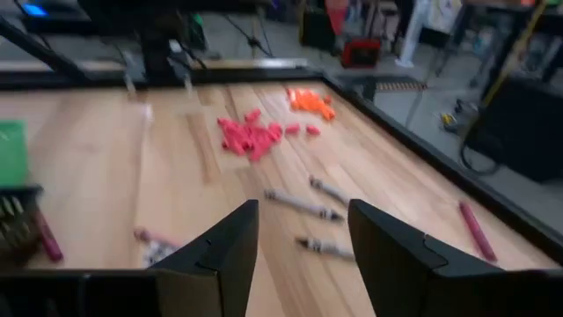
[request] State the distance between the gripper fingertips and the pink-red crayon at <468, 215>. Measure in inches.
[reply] It's 11.6in.
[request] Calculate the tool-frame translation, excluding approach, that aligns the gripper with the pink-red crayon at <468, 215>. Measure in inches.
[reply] Go 7.9in right and 4.5in down.
